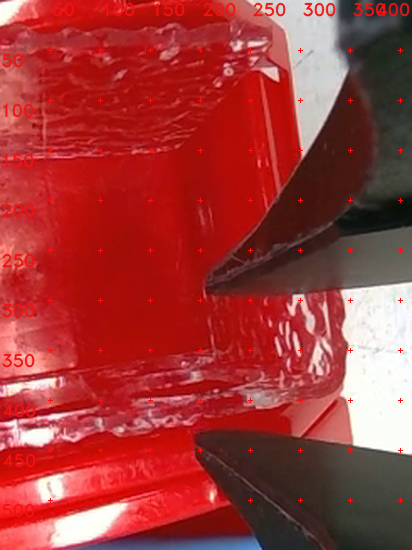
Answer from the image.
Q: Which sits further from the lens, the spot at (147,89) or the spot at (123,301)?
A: The spot at (123,301).
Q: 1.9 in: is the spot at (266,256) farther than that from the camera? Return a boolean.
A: True
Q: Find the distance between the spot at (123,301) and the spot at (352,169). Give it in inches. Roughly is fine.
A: Approx. 6 in.
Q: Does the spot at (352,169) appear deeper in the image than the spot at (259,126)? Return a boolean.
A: False
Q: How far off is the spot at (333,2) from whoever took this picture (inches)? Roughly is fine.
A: Approx. 10 in.
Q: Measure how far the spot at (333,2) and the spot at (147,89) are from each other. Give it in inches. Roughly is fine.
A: Approx. 4 in.
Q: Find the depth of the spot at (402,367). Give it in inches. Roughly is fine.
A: Approx. 10 in.
